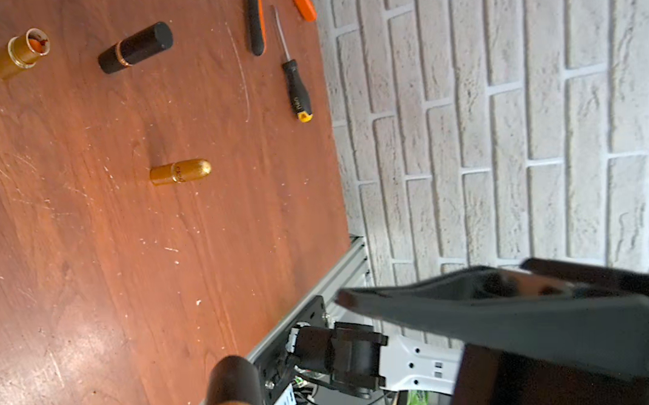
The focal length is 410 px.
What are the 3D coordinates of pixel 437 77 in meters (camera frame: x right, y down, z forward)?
(0.169, -0.183, 0.725)

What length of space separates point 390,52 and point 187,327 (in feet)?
1.787

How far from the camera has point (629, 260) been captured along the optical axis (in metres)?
0.691

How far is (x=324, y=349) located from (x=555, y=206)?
41.3cm

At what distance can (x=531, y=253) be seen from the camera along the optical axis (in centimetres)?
74.3

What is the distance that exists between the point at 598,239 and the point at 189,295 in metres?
0.606

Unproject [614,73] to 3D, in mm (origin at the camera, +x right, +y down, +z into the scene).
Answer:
(360, -151, 635)

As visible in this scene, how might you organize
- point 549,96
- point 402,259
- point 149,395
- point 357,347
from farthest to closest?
point 402,259 > point 549,96 > point 357,347 > point 149,395

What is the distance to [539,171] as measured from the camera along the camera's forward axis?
703mm

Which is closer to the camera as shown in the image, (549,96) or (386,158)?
(549,96)

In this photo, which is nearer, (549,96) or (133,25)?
(133,25)

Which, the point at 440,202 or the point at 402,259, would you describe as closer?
the point at 440,202

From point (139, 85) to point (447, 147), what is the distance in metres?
0.526

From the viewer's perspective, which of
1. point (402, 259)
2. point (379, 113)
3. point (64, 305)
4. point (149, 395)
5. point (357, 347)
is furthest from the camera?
point (402, 259)

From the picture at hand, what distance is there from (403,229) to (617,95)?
344 mm

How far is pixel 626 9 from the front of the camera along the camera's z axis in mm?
614

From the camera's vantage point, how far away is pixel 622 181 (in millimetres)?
665

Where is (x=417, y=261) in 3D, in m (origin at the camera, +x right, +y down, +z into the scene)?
(0.170, 0.111, 0.836)

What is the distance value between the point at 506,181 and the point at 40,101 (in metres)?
0.666

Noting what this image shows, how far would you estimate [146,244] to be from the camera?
0.382 meters

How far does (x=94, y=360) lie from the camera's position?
323 millimetres

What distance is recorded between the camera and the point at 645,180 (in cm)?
65.5

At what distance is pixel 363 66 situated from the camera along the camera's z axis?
0.766 m
